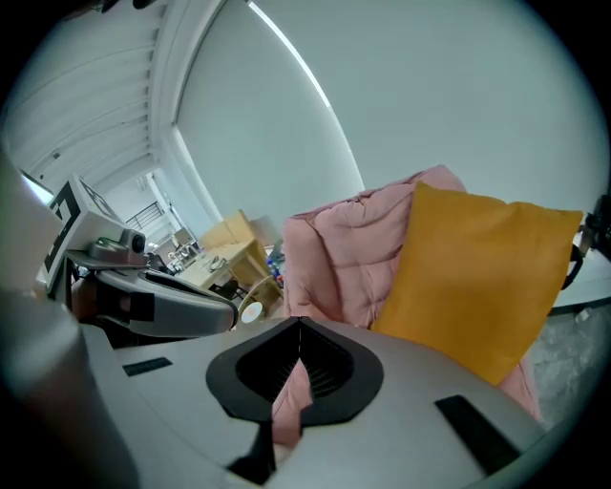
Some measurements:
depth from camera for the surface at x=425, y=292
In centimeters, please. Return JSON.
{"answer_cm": 24.7}
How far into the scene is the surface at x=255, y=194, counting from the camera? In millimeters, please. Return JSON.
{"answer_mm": 1175}
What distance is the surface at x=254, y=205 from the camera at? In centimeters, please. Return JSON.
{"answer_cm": 126.3}
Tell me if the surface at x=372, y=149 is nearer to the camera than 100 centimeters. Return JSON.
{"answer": true}
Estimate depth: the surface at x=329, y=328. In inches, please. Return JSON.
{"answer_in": 3.3}
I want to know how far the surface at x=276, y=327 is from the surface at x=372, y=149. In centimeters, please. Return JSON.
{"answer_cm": 75.2}
